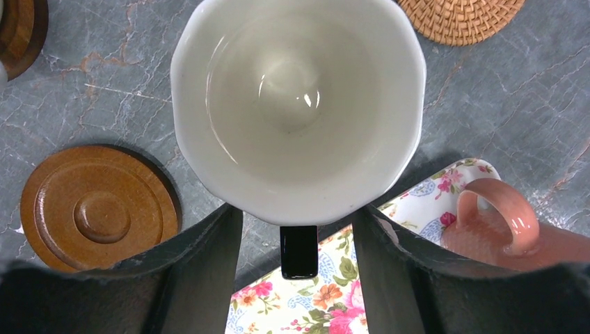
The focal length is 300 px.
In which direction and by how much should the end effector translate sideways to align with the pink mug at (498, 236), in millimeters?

Around 126 mm to the right.

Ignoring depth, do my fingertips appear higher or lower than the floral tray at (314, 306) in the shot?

In the shot, the fingertips appear higher than the floral tray at (314, 306).

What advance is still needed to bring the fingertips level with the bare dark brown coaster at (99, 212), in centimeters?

3.4 cm along the approach axis.

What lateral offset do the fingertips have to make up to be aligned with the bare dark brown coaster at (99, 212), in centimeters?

About 14.5 cm to the left.

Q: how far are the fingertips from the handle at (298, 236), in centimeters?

Distance is 3.2 cm.

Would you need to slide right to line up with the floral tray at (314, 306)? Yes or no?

yes

